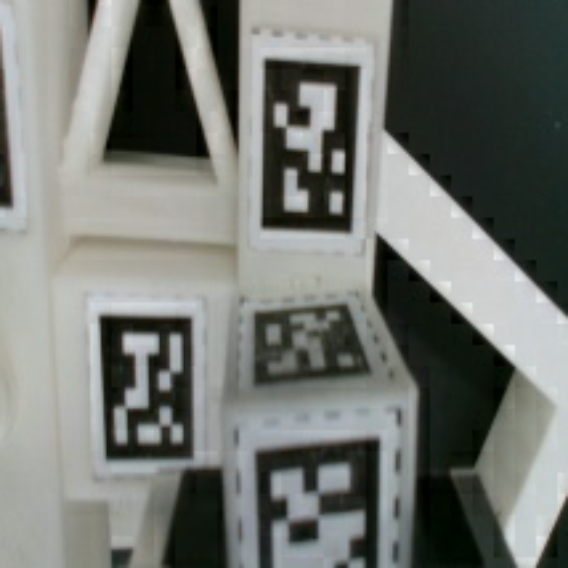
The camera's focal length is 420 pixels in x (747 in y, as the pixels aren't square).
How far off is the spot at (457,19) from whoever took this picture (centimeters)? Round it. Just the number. 18
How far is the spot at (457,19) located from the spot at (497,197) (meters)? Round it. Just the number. 0.05
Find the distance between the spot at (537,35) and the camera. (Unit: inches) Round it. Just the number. 7
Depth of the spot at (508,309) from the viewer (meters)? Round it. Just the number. 0.17
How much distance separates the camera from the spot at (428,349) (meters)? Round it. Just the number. 0.20
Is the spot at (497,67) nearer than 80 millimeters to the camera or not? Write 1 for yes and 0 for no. 0
